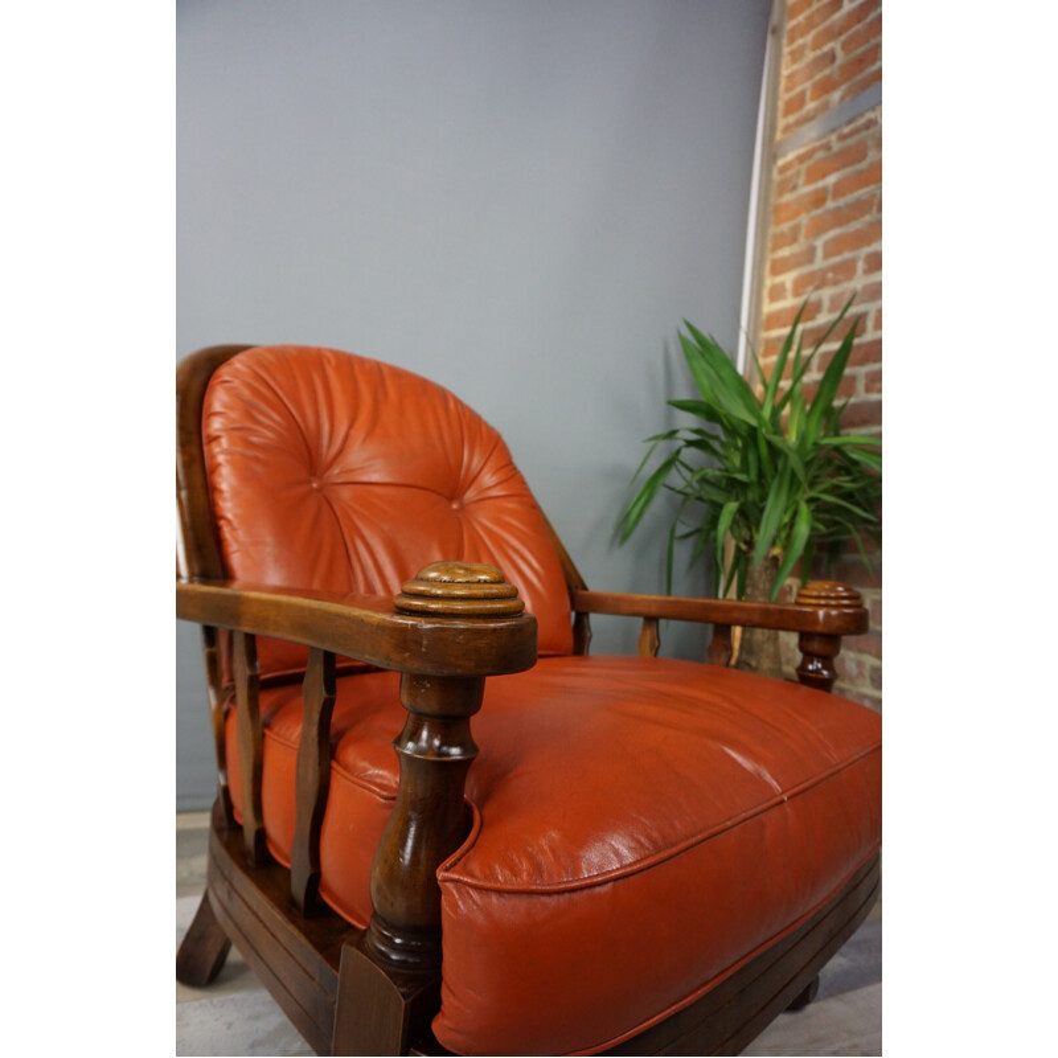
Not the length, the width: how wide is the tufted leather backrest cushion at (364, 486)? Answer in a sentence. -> The breadth of the tufted leather backrest cushion at (364, 486) is about 50.7cm.
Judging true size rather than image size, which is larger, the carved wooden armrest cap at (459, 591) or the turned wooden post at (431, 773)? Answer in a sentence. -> Comparing the carved wooden armrest cap at (459, 591) and the turned wooden post at (431, 773), the one that measures more along its longest axis is the turned wooden post.
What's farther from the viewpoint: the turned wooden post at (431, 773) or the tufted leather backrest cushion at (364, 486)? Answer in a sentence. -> When the turned wooden post at (431, 773) and the tufted leather backrest cushion at (364, 486) are compared by camera distance, the farther is the tufted leather backrest cushion.
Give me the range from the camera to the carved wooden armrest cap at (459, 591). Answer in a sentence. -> The carved wooden armrest cap at (459, 591) sits 69.4cm from the camera.
